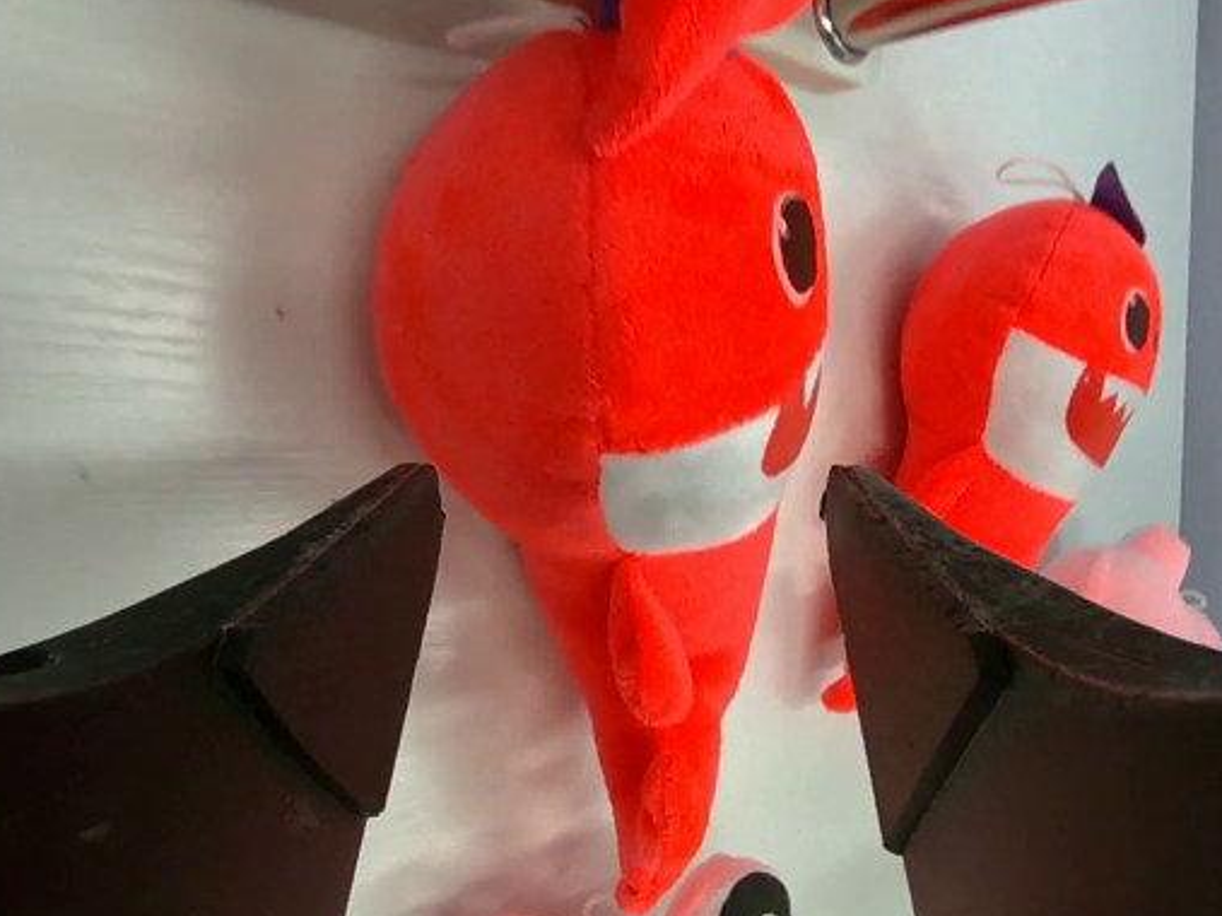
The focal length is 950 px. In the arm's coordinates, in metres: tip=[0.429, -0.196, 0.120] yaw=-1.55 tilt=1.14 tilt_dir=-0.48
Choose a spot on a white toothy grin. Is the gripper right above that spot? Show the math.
White toothy grin: at (697, 497)
Where the gripper would land: (327, 461)
Gap right in the image ≈ 0.043 m
Gap up in the image ≈ -0.007 m
Image right, in the arm's axes = (cos(yaw), sin(yaw)) = (cos(-1.55), sin(-1.55)) = (0.021, -1.000)
Image up, in the arm's axes = (-sin(yaw), cos(yaw)) = (1.000, 0.021)
Move = gap right · image right + gap up · image up = 0.043 · (0.021, -1.000) + (-0.007) · (1.000, 0.021) = (-0.006, -0.043) m
Goal = tip + move = (0.429, -0.196) + (-0.006, -0.043) = (0.423, -0.239) m
Length of the move = √((-0.006)² + (-0.043)²) = 0.043 m
Lined up (within 0.02 m)? 0.043 ≥ 0.02, so no
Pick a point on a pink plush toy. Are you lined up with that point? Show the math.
Pink plush toy: at (1131, 577)
Where the gripper would land: (327, 461)
Gap right in the image ≈ 0.381 m
Gap up in the image ≈ -0.072 m
Image right, in the arm's axes = (cos(yaw), sin(yaw)) = (cos(-1.55), sin(-1.55)) = (0.021, -1.000)
Image up, in the arm's axes = (-sin(yaw), cos(yaw)) = (1.000, 0.021)
Move = gap right · image right + gap up · image up = 0.381 · (0.021, -1.000) + (-0.072) · (1.000, 0.021) = (-0.064, -0.383) m
Goal = tip + move = (0.429, -0.196) + (-0.064, -0.383) = (0.365, -0.579) m
Length of the move = √((-0.064)² + (-0.383)²) = 0.388 m
Lined up (within 0.02 m)? 0.388 ≥ 0.02, so no
